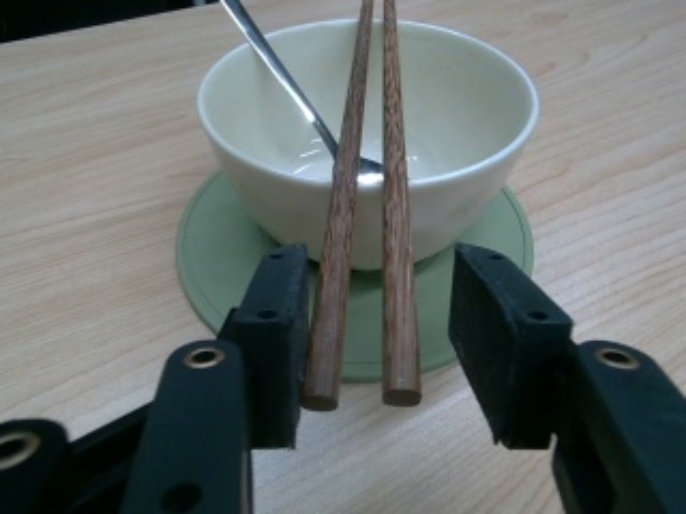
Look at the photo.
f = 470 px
the spot at <348, 202> depth from viewpoint = 11.2 centimeters
the spot at <213, 290> depth (from camera) = 18.7 centimeters
the spot at <661, 264> ↔ the spot at <612, 337> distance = 5.2 centimeters
the spot at <622, 309> z distance from camera = 18.7 centimeters
the spot at <661, 264> observed depth = 20.3 centimeters
lens-to-spot at <648, 238> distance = 21.3 centimeters
